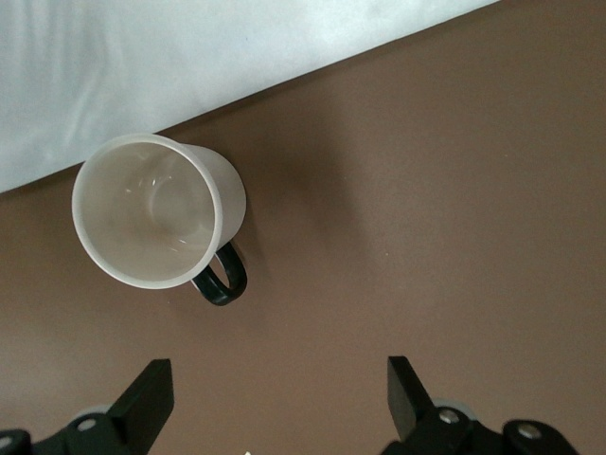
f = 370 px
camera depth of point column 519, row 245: 29.1 cm
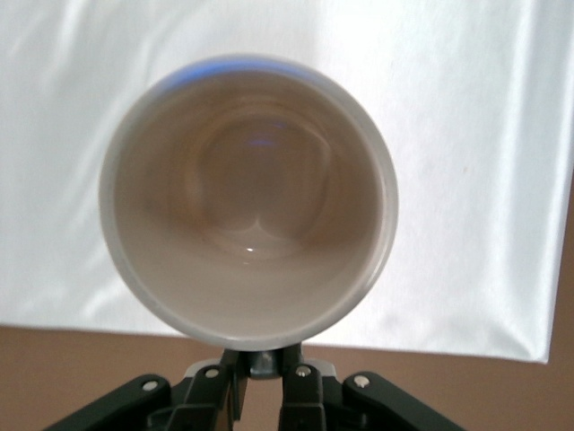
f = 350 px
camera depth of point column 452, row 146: 27.3 cm
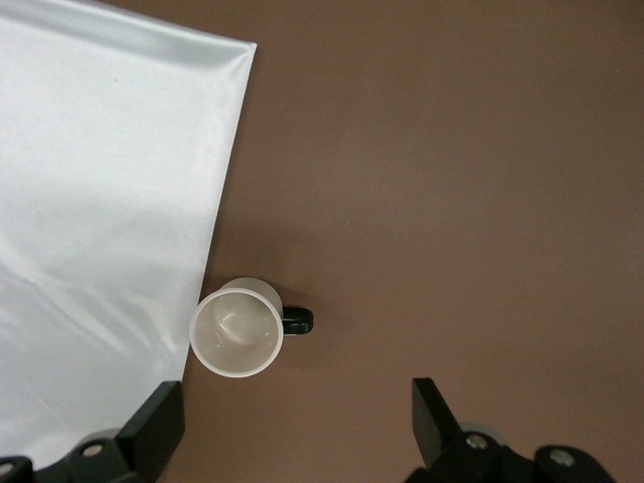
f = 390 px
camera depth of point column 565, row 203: 48.3 cm
